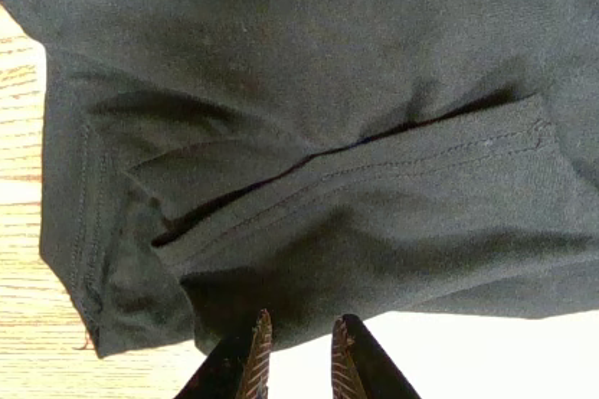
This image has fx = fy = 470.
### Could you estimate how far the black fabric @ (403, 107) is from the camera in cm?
17.0

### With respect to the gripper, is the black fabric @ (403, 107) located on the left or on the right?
right

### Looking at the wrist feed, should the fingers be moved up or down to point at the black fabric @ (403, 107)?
up

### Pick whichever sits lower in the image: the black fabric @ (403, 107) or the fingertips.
the fingertips

